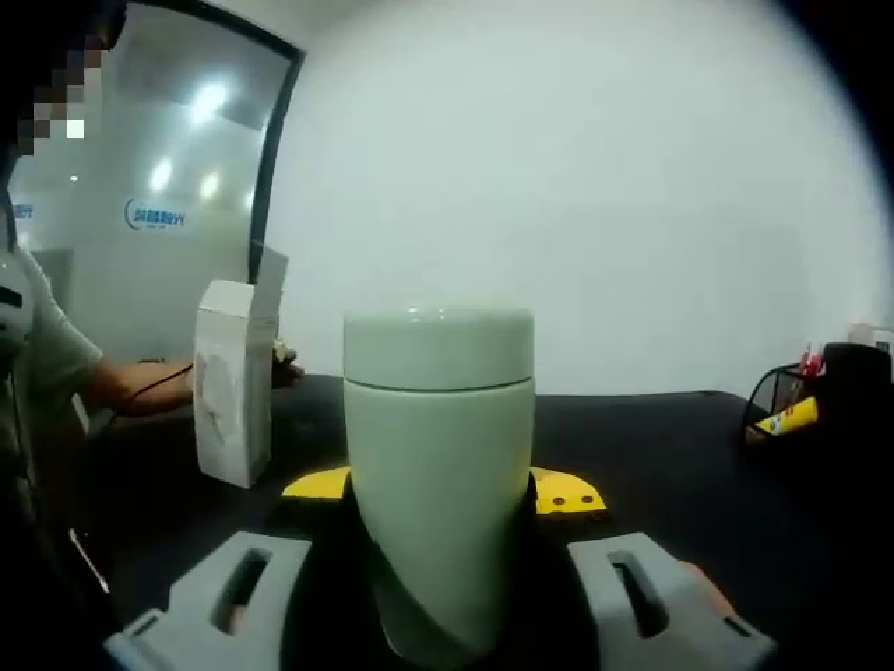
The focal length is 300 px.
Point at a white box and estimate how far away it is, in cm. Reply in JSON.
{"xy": [238, 322], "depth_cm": 20.4}
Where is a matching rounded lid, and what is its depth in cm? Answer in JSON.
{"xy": [414, 348], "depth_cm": 6.5}
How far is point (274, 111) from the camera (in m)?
0.838
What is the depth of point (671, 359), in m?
0.466
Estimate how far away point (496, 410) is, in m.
0.068
